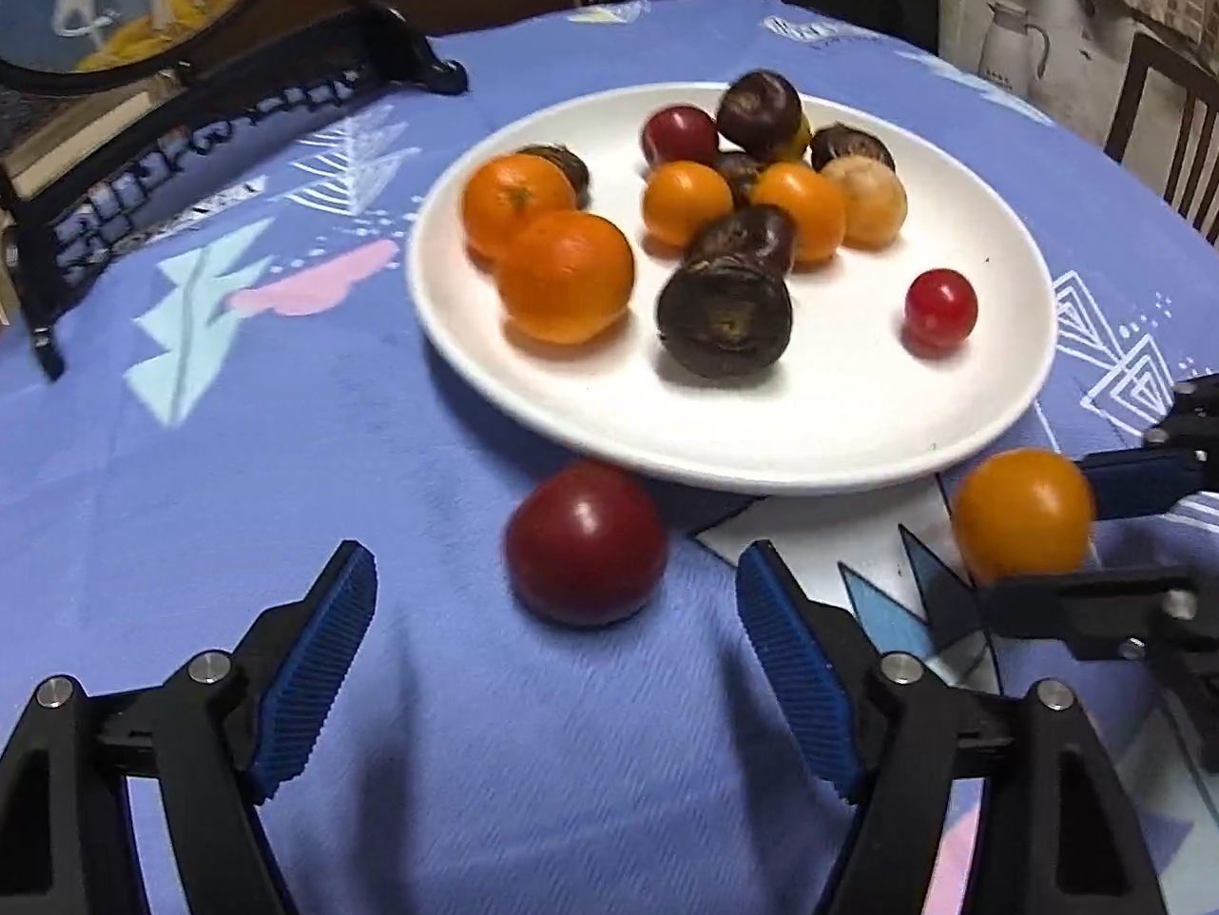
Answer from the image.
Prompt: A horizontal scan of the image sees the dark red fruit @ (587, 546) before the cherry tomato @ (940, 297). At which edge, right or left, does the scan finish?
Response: right

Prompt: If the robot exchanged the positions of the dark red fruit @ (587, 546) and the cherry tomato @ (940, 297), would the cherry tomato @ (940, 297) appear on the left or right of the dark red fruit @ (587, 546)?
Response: left

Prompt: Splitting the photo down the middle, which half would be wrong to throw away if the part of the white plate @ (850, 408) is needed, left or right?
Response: right

